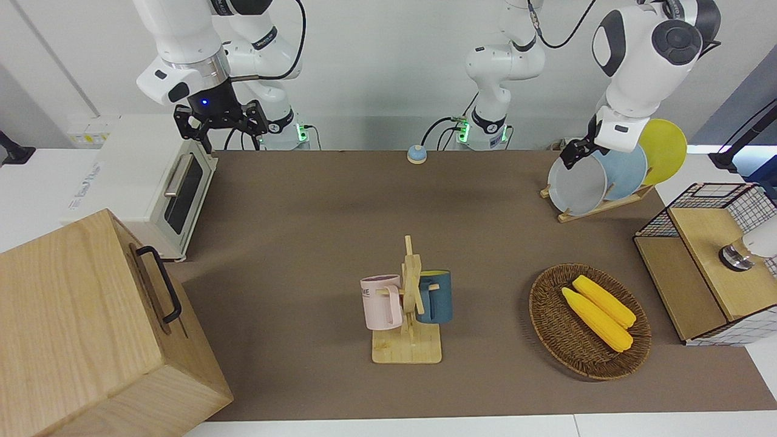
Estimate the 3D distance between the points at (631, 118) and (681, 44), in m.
0.136
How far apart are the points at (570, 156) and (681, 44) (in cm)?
27.6
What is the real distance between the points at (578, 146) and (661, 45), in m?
0.245
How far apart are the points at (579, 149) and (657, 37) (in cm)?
24.8
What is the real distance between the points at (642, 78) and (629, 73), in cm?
2.3
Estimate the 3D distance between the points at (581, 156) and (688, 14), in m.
0.288
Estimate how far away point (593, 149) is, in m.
0.778
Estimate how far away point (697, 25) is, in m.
0.593
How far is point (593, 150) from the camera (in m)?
0.778
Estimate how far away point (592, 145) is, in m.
0.770
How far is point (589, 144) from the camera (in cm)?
76.2
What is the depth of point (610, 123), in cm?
66.3
